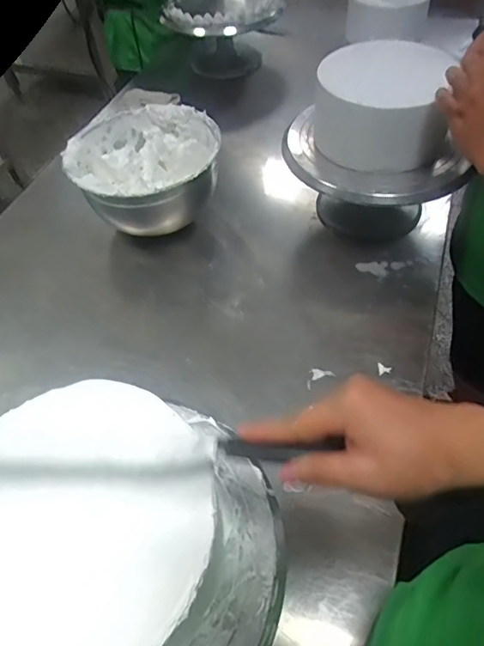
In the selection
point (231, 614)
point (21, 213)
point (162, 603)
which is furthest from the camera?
point (21, 213)

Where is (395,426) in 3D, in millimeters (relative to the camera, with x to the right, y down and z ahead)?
(87, 59, 273)

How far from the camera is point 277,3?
1037 mm

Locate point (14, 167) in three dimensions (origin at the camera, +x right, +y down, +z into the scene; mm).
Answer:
(-926, -633, 1948)

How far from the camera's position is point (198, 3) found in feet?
3.336

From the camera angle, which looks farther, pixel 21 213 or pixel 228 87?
pixel 228 87

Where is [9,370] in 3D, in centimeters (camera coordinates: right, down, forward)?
(-33.2, 6.8, 68.5)

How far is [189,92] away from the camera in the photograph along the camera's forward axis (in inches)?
47.53

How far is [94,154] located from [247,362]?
451 millimetres

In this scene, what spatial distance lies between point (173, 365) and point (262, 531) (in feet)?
1.012

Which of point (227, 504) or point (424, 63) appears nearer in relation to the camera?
point (227, 504)

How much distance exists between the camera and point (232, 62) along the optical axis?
110.5 centimetres

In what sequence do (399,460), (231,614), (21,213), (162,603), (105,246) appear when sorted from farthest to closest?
(21,213), (105,246), (231,614), (162,603), (399,460)

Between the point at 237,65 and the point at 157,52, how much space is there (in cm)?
23.1

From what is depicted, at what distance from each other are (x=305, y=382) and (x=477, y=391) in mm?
408

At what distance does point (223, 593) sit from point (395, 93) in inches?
27.19

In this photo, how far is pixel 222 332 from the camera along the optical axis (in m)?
0.696

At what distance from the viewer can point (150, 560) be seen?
1.031ft

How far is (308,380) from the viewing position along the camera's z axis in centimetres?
64.4

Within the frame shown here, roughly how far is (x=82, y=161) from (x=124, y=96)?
0.391 meters

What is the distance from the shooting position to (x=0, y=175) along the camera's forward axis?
200.0 centimetres

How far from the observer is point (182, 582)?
0.301 m

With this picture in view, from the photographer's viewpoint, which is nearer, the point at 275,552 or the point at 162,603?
the point at 162,603
